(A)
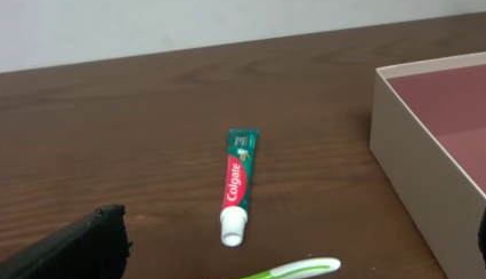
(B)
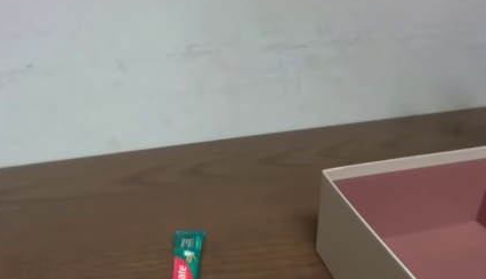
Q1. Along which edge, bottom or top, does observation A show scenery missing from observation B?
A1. bottom

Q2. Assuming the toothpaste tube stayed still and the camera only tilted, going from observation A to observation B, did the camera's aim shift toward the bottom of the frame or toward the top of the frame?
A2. toward the top of the frame

